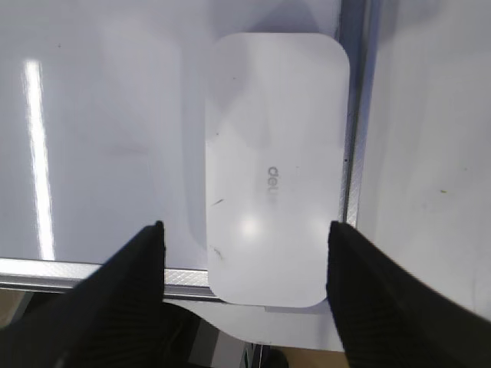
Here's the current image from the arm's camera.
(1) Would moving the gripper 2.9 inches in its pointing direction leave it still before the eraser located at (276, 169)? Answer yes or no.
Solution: no
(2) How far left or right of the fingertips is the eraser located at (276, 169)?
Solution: 15 millimetres to the right or so.
